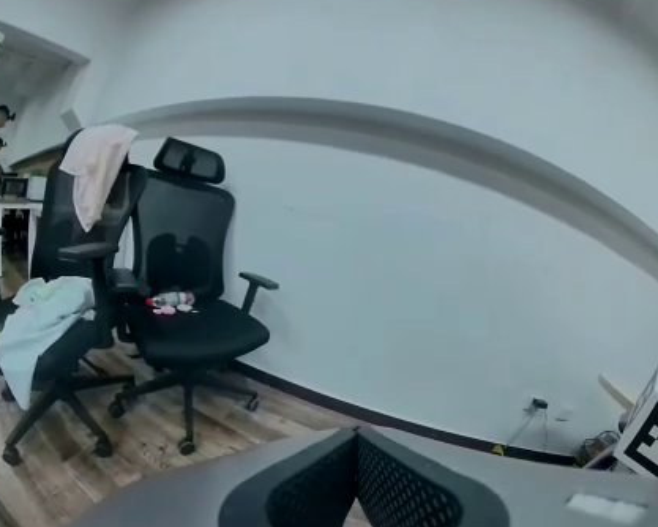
front-most of the spot at pixel x=224, y=338, the spot at pixel x=358, y=275: The spot at pixel x=224, y=338
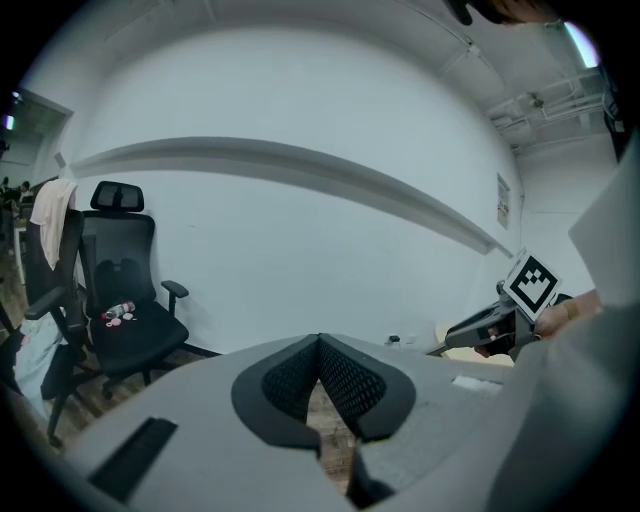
front-most of the spot at pixel x=206, y=159, the spot at pixel x=405, y=223: The spot at pixel x=206, y=159
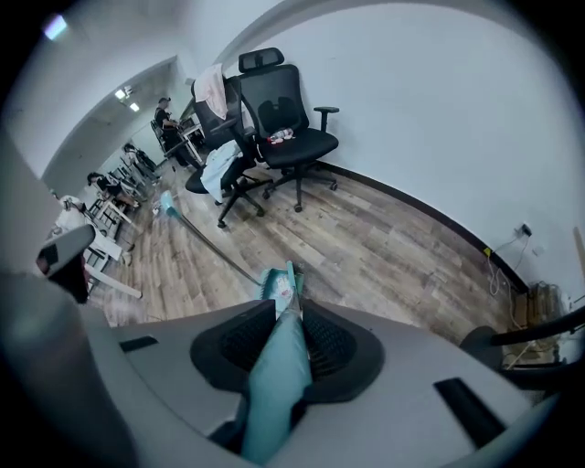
front-most of the spot at pixel x=315, y=186, the spot at pixel x=355, y=134: The spot at pixel x=355, y=134
